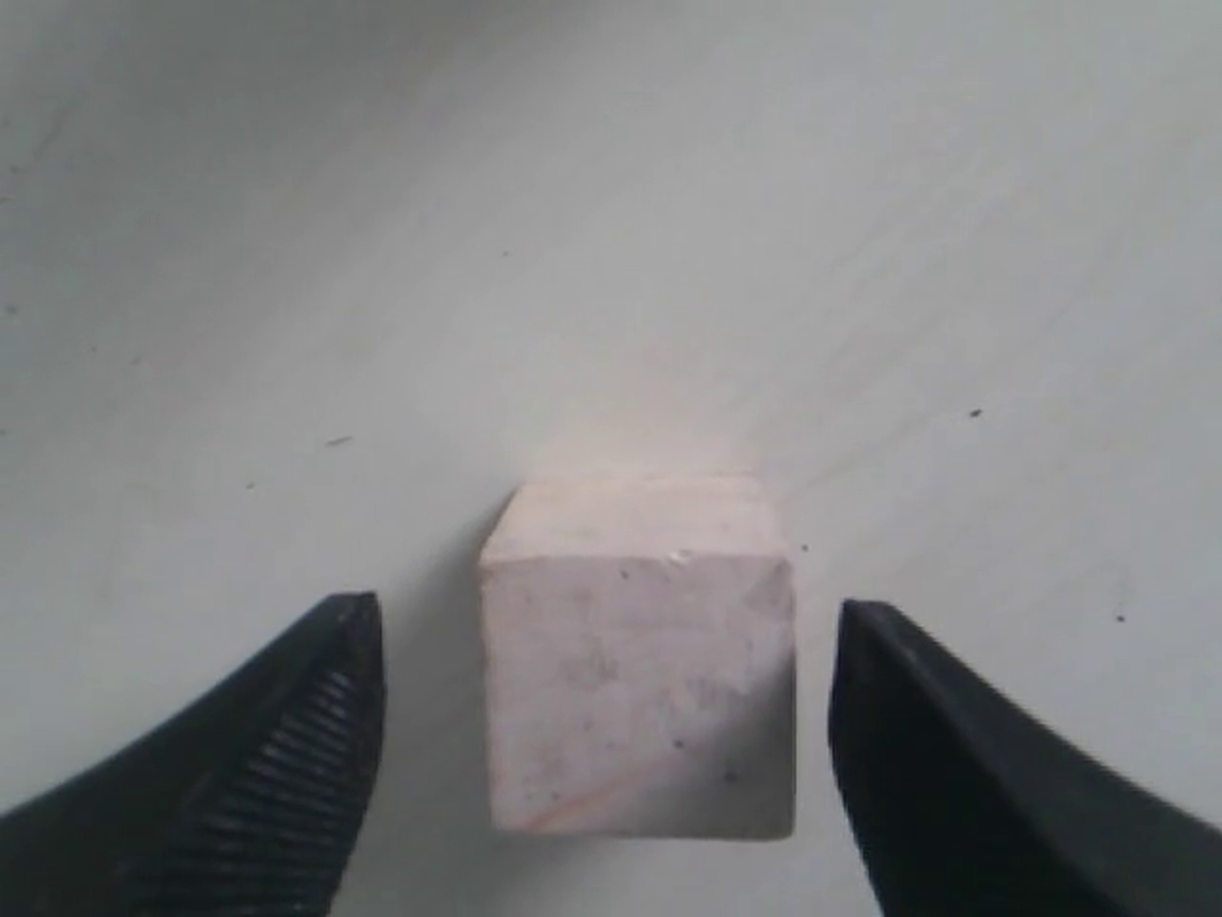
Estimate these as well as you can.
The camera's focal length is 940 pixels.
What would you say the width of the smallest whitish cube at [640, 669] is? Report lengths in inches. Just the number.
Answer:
1.5
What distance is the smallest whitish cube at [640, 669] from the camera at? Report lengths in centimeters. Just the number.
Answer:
11.8
